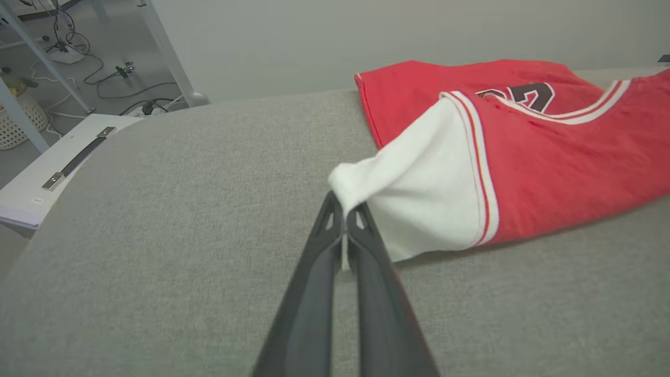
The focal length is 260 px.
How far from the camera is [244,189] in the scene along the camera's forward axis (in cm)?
22.9

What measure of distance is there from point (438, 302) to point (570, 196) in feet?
0.396

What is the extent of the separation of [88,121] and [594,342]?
986 millimetres

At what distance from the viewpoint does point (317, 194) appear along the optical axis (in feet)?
0.725

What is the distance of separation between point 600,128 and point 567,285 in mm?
143

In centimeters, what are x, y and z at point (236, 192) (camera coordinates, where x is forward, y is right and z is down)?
(22.7, -8.7, 1.1)

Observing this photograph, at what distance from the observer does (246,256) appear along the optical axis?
0.188 metres

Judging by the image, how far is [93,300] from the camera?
0.575 ft

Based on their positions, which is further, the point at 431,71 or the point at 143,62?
the point at 143,62

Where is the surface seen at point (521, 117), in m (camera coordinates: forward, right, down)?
(0.209, 0.156, -0.053)

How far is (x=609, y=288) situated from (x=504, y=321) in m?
0.083

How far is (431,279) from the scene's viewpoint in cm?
17.2

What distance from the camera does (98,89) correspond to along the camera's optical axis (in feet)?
3.579

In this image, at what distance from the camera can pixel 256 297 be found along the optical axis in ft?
0.558

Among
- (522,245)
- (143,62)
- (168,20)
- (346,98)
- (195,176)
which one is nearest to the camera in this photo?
(522,245)

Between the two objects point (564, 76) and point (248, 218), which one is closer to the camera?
point (248, 218)

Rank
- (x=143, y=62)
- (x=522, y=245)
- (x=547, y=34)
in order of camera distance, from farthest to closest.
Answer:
(x=143, y=62), (x=547, y=34), (x=522, y=245)

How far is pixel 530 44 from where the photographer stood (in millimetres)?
524

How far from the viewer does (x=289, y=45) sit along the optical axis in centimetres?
50.6

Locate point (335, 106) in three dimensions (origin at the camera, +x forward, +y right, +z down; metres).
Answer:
(0.317, 0.001, -0.092)

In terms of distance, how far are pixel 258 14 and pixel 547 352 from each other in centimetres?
57.7

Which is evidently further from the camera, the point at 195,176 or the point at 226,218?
the point at 195,176

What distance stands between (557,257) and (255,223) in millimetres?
226
